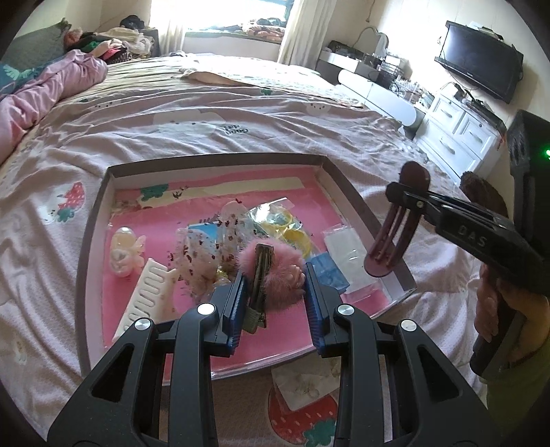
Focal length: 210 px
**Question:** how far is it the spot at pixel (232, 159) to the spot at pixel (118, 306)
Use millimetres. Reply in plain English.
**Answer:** Taking depth into account, the spot at pixel (232, 159) and the spot at pixel (118, 306) are 209 millimetres apart.

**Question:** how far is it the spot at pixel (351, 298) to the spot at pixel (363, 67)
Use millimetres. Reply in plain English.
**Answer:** Taking depth into account, the spot at pixel (351, 298) and the spot at pixel (363, 67) are 2230 millimetres apart.

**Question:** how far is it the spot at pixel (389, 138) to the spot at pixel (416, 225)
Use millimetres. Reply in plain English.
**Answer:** Taking depth into account, the spot at pixel (389, 138) and the spot at pixel (416, 225) are 542 millimetres apart.

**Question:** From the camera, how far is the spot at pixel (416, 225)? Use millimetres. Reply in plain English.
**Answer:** Along the camera's viewing axis, the spot at pixel (416, 225) is 152 millimetres out.

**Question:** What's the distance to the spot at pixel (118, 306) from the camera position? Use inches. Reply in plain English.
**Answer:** The camera sees the spot at pixel (118, 306) at a depth of 5.3 inches.

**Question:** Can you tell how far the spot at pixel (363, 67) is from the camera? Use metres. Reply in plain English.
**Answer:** In this image, the depth of the spot at pixel (363, 67) is roughly 1.555 metres.

